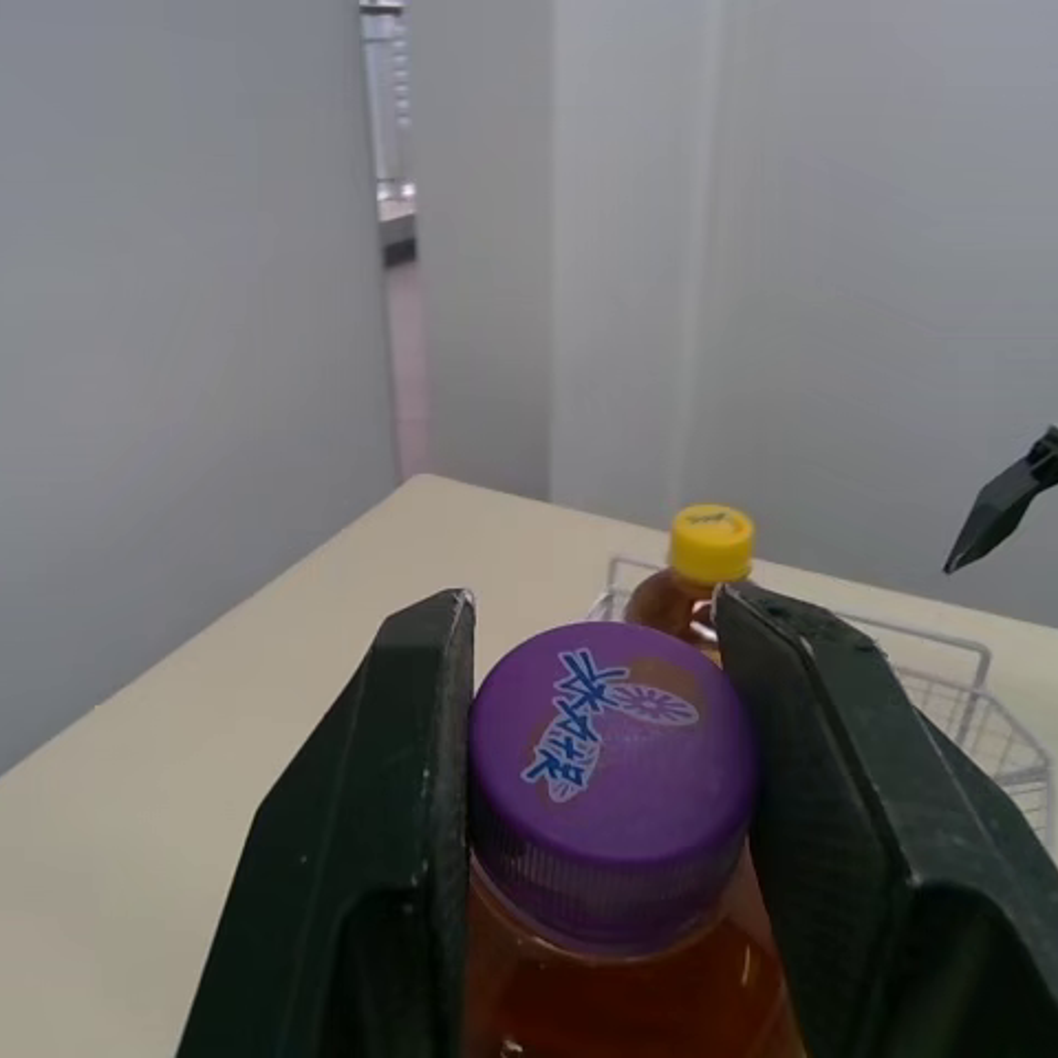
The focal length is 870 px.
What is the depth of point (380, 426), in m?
1.03
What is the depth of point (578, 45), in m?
0.85
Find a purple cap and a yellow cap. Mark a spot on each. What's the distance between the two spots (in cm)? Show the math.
Purple cap: pixel (613, 765), depth ≈ 8.0 cm
Yellow cap: pixel (710, 534), depth ≈ 29.2 cm
Offset in the image plane ≈ 5.8 cm
Depth offset = 29.2 - 8.0 = 21.2 cm
Total distance = √(offset in the image plane² + depth offset²) = √(5.8² + 21.2²) = 22.0 cm
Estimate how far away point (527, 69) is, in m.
0.85
